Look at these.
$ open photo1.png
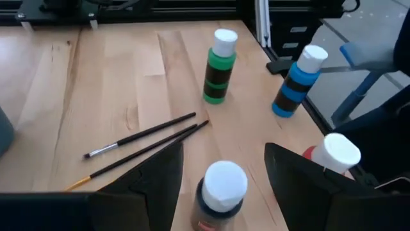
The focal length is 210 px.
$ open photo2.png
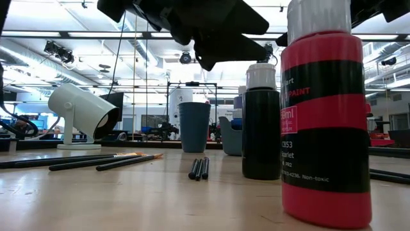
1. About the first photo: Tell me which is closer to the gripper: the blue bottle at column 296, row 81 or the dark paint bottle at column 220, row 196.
the dark paint bottle
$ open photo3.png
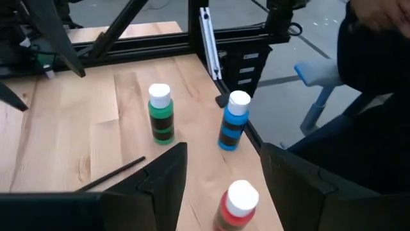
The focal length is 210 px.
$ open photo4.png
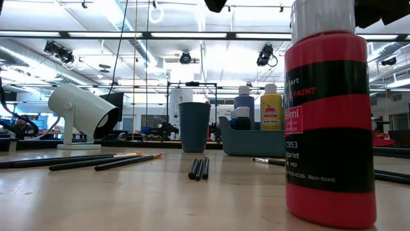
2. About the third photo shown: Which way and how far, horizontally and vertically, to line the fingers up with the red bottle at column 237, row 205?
right: 15 mm, then down: 73 mm
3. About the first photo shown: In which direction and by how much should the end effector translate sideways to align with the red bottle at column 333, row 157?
right: 82 mm
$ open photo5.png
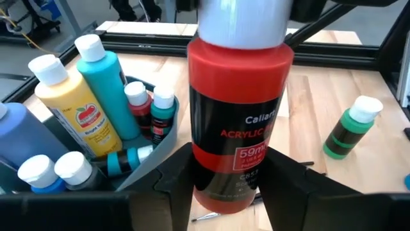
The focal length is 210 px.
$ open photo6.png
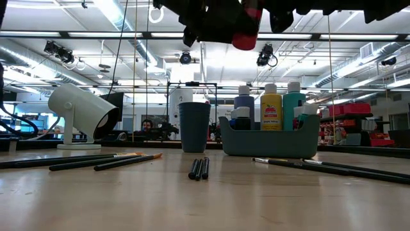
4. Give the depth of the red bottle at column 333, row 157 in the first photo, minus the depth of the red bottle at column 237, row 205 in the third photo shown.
-24 mm
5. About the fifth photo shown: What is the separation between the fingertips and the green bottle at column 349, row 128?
227 mm
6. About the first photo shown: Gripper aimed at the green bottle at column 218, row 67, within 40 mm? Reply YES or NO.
YES
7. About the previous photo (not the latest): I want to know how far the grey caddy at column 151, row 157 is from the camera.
259 mm
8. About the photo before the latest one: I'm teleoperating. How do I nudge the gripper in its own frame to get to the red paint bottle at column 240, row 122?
right: 1 mm, then up: 31 mm, then back: 33 mm
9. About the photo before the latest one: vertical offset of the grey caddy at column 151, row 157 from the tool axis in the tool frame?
down: 80 mm
